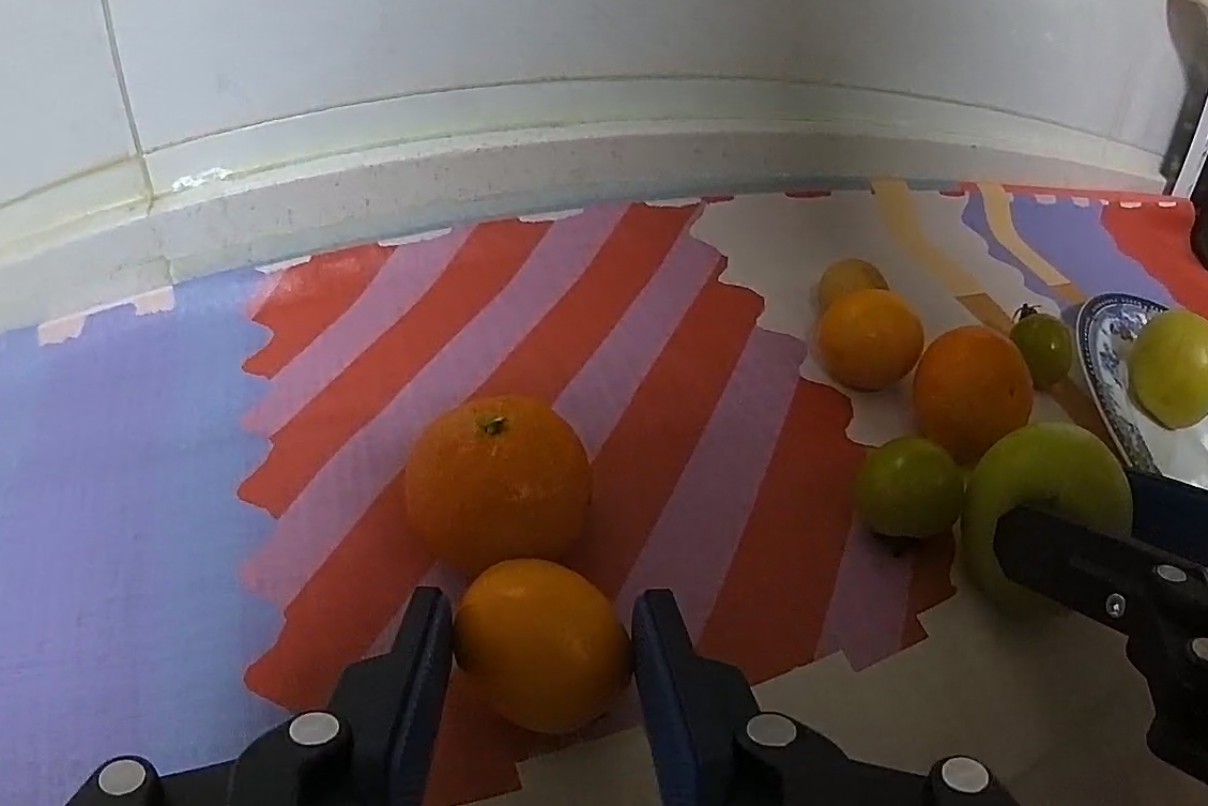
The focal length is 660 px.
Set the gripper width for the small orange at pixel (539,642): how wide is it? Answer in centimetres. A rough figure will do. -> 3 centimetres
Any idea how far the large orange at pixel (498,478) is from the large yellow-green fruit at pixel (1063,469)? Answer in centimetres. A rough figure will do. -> 13 centimetres
